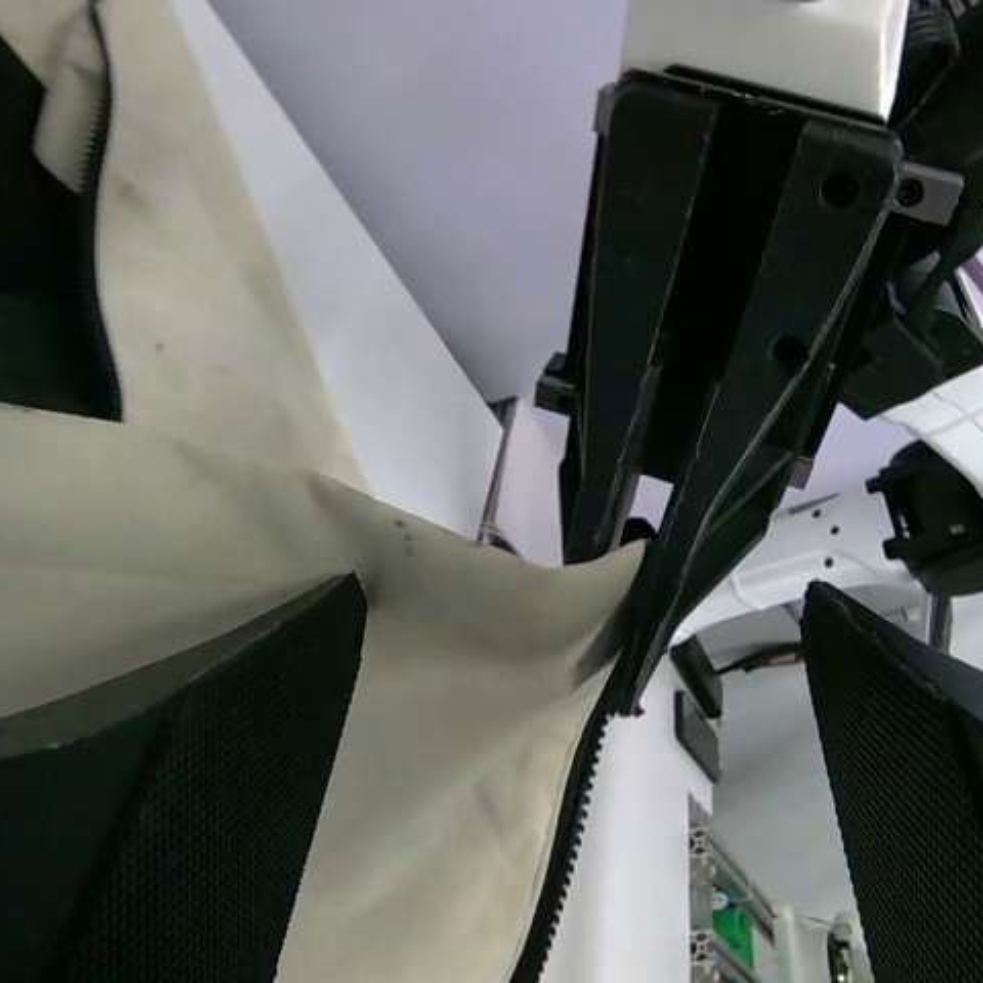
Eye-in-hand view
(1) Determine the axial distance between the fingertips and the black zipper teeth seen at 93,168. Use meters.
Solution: 0.242 m
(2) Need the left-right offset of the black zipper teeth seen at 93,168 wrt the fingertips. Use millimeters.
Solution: left 221 mm
